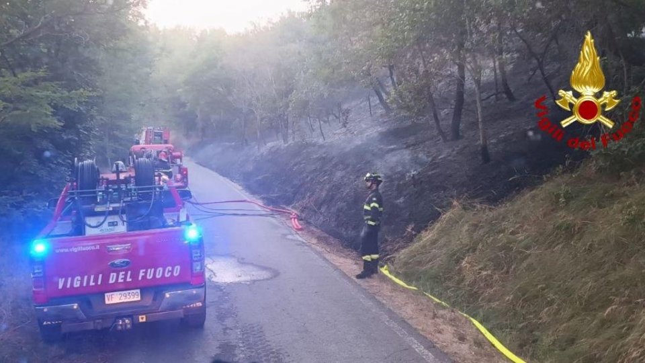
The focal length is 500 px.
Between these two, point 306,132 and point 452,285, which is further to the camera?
point 306,132

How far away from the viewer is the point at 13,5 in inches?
392

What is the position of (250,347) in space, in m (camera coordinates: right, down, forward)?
(-0.90, 2.08, 6.26)

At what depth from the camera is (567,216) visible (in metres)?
7.52

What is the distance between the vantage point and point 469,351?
19.8ft

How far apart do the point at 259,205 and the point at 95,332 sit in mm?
11710

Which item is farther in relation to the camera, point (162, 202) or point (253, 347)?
point (162, 202)

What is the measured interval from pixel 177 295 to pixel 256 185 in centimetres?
1926

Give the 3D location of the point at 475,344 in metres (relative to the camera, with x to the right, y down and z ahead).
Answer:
(1.91, 2.03, 6.23)

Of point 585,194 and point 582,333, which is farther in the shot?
point 585,194

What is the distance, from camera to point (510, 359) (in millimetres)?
5809

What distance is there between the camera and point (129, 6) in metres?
12.2

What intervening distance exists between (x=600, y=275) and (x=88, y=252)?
20.2ft

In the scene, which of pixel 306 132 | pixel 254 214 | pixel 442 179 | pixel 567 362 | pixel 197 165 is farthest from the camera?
pixel 197 165

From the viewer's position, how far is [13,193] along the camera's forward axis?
11.7m

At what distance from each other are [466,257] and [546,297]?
199cm

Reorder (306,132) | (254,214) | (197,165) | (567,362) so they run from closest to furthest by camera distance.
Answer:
1. (567,362)
2. (254,214)
3. (306,132)
4. (197,165)

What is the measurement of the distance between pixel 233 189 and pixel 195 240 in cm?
1864

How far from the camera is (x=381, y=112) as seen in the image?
77.0ft

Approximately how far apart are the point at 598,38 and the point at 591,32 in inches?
8.7

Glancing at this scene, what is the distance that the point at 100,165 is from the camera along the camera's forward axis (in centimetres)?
2811

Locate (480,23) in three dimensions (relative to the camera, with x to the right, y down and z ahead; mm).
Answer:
(3325, -3311, 10492)

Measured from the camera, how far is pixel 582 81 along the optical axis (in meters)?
7.55
